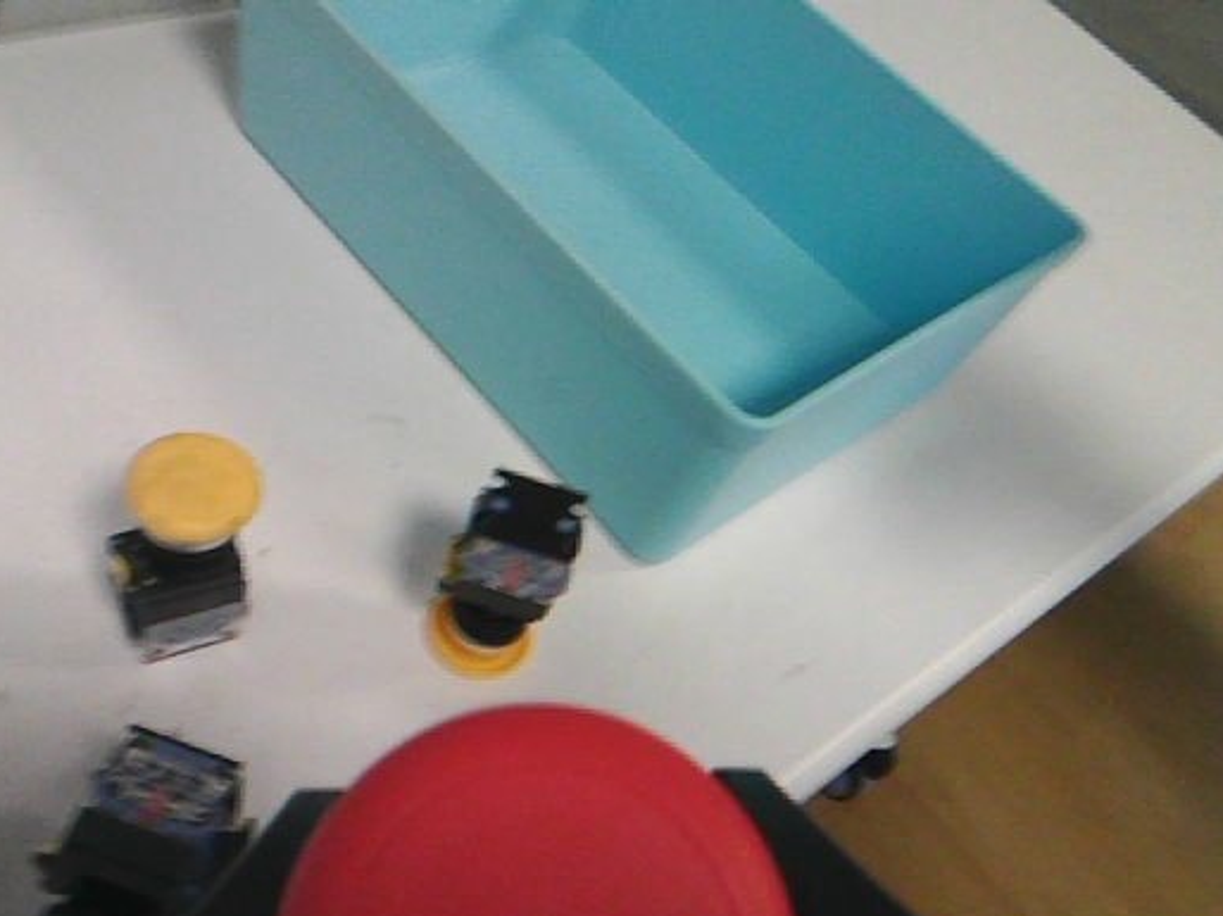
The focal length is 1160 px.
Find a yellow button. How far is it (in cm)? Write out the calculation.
Location: (193, 486)
Endpoints: (127, 491), (260, 491)
Span in the image = 260 - 127 = 133 px
Physical span ~ 3.6 cm
Depth = focal length * physical span / span in the image = 1160 * 3.6 / 133 = 31.4 cm
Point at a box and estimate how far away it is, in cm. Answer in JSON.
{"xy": [681, 224], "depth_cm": 56.5}
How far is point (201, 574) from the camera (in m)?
0.348
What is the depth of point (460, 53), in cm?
58.1
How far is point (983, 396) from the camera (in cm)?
57.6
